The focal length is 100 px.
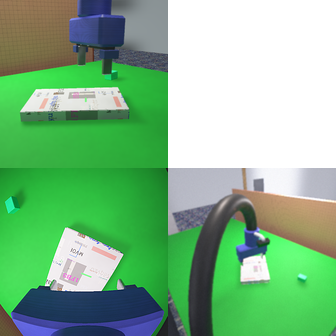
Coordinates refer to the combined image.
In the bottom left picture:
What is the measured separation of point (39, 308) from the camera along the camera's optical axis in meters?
0.077

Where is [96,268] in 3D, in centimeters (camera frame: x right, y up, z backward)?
(3.0, -4.1, -23.6)

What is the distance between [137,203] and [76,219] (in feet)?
0.523

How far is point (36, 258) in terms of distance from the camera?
0.252 m

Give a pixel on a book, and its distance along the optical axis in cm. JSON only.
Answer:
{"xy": [82, 263], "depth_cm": 23.2}

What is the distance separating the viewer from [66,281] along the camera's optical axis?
247 mm

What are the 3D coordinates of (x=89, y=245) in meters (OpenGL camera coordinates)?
(0.011, 0.015, -0.220)

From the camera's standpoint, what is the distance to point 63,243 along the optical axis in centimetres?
21.9

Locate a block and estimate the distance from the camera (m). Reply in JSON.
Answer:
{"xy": [12, 205], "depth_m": 0.186}

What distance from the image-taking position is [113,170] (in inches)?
7.33

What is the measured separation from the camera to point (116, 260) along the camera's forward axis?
23.0cm

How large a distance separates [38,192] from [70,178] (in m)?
0.087

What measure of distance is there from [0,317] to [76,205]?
66.6cm

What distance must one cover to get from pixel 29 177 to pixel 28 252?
207 millimetres

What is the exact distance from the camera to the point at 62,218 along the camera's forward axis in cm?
22.3

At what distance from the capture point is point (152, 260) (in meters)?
0.253

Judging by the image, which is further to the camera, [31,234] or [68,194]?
[31,234]
